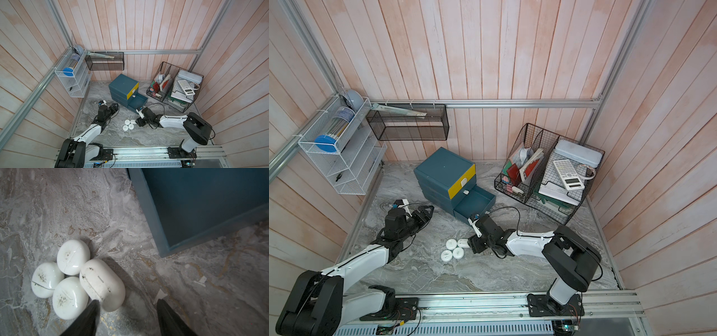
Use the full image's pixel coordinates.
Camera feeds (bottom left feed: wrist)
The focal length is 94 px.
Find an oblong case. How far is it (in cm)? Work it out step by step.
Location: (101, 283)
Edge pixels: (83, 265), (121, 305)
Span in pixels = √((121 - 83)² + (305 - 265)²) = 55 px
Real span ≈ 6.4 cm
Distance from the camera = focal length · real span / span in pixels = 94 · 6.4 / 55 = 10.9 cm
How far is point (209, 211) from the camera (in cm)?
11.4
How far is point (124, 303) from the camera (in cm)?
12.0
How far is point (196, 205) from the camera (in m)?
0.119
